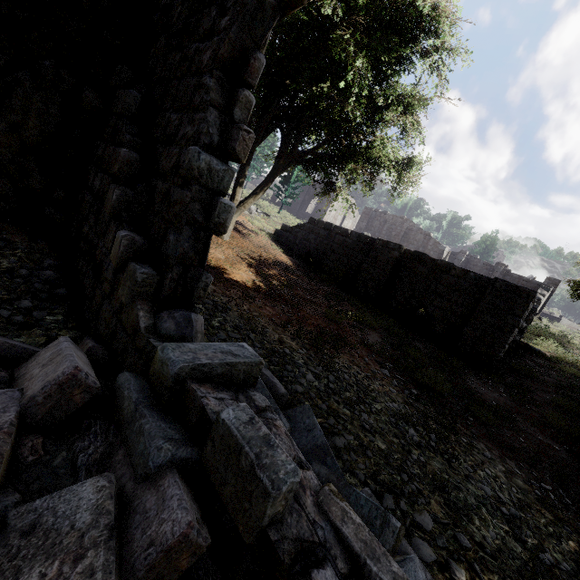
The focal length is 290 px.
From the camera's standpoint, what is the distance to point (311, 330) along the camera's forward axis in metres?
7.46

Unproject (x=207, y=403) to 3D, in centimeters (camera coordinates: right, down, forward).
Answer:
(-51, 71, 181)

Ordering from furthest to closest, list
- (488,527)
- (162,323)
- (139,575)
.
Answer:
(488,527) → (162,323) → (139,575)

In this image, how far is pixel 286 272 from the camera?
1203 centimetres

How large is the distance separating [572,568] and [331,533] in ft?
15.0

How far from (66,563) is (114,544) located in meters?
0.15

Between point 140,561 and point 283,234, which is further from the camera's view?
point 283,234

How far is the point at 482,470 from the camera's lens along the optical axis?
4.94 meters

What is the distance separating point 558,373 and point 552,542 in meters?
10.6

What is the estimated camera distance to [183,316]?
289cm

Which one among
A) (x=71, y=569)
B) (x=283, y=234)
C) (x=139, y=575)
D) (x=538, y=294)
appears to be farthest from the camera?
(x=538, y=294)

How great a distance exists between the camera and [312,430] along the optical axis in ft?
12.2

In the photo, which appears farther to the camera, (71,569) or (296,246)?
(296,246)

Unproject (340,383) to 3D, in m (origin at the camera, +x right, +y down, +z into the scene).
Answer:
(0.98, 1.83, 5.66)

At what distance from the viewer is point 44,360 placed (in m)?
2.25

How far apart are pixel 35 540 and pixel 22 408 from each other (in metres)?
0.90

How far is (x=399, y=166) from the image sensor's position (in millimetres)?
11703

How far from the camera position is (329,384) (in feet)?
17.6

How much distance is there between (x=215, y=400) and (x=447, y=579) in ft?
10.5

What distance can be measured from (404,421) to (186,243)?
193 inches

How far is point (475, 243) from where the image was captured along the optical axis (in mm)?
50750

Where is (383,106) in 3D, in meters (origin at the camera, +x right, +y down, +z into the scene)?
(3.13, -6.13, 9.68)

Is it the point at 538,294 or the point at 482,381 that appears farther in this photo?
the point at 538,294
